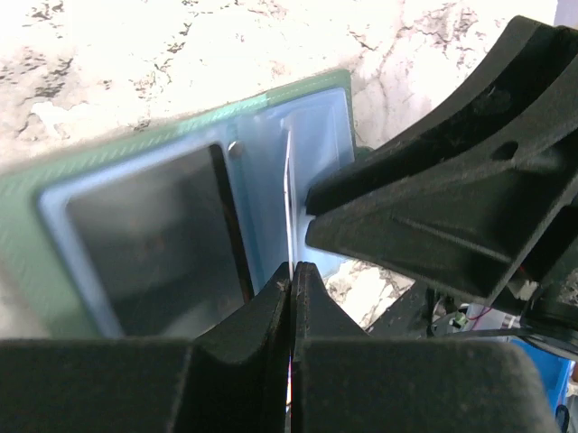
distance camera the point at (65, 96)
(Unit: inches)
That's 4.3in.

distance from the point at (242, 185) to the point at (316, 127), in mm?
~49mm

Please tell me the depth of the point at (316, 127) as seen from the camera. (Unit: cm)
Close to 18.4cm.

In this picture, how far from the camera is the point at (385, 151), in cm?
Roughly 17.1cm from the viewpoint.

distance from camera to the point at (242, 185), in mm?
It's 161mm away.

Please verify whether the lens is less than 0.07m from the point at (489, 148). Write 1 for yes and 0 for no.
0

